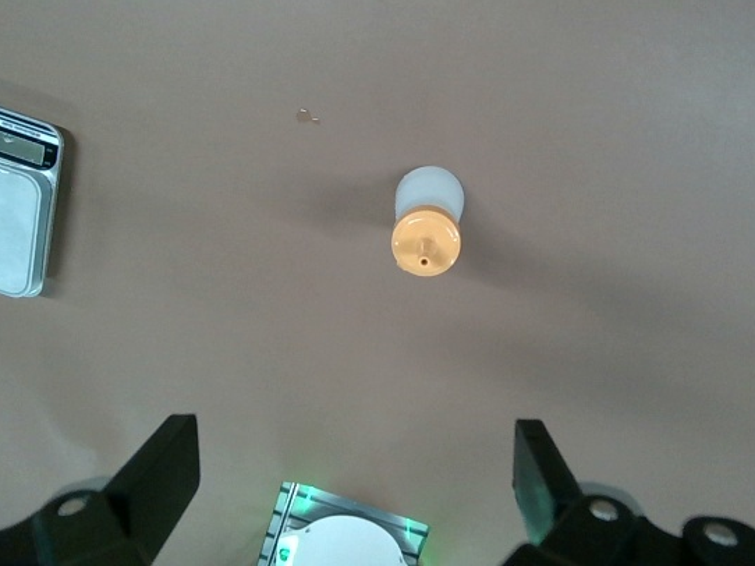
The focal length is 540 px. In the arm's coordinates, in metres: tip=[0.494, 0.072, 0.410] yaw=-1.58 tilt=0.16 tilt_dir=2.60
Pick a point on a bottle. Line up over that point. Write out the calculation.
Bottle: at (429, 223)
Spot straight below the gripper: (406, 227)
Gap right in the picture ≈ 0.017 m
Gap up in the picture ≈ 0.003 m
Picture right, in the arm's axes = (cos(yaw), sin(yaw)) = (cos(-1.58), sin(-1.58)) = (-0.009, -1.000)
Picture up, in the arm's axes = (-sin(yaw), cos(yaw)) = (1.000, -0.009)
Move = gap right * picture right + gap up * picture up = 0.017 * (-0.009, -1.000) + 0.003 * (1.000, -0.009) = (0.003, -0.017) m
New position = tip + move = (0.494, 0.072) + (0.003, -0.017) = (0.497, 0.055) m
Distance to move = sqrt(0.003^2 + (-0.017)^2) = 0.017 m
Lined up already (within 0.02 m)? 0.017 < 0.02, so yes
